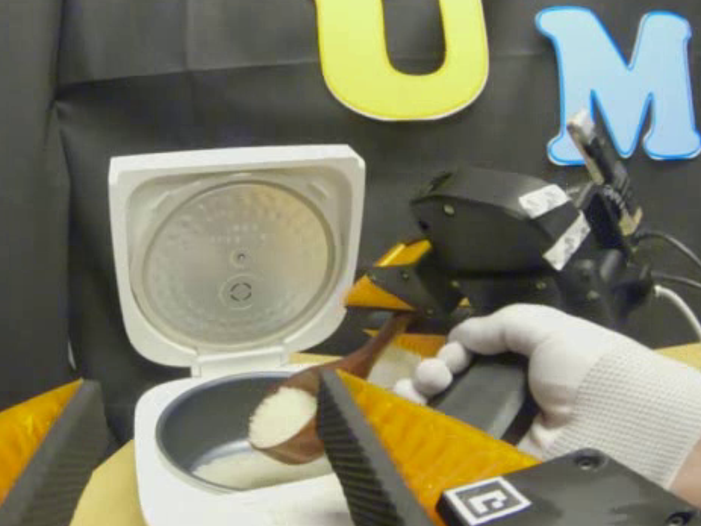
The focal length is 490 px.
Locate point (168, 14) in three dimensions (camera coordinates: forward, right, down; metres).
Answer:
(0.776, -0.336, -0.550)

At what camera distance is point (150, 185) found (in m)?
0.39

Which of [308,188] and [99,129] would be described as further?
[99,129]

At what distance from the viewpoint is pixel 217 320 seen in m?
0.52

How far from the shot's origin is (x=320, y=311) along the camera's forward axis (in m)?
0.56

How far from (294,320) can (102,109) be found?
65.8 centimetres

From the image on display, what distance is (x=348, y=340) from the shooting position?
0.96m

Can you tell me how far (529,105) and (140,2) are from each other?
2.641 ft

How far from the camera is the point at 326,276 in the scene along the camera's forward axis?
542 mm

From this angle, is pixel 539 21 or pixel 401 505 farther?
pixel 539 21

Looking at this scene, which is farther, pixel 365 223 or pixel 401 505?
pixel 365 223

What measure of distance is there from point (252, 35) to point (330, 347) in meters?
0.70

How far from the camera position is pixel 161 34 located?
788mm

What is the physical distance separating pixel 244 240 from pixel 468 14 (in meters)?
0.65

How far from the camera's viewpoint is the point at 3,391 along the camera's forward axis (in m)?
0.72

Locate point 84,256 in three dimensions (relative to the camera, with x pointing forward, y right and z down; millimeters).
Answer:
(913, -557, 3)

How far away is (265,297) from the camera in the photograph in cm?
52.4
